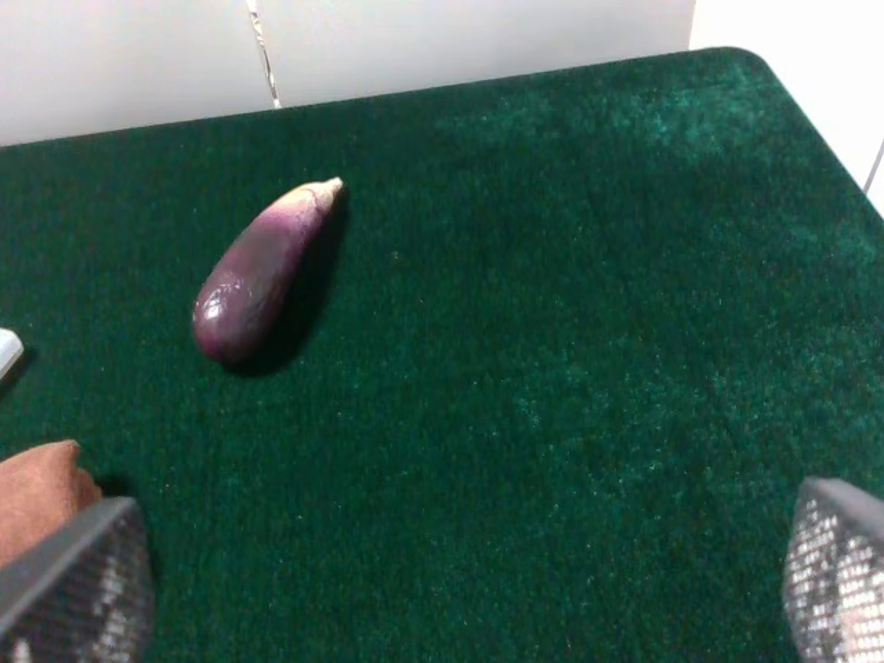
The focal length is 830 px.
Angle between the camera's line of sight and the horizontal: 48 deg
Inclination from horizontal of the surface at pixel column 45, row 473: 7 deg
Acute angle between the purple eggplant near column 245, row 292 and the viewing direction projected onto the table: 23 deg
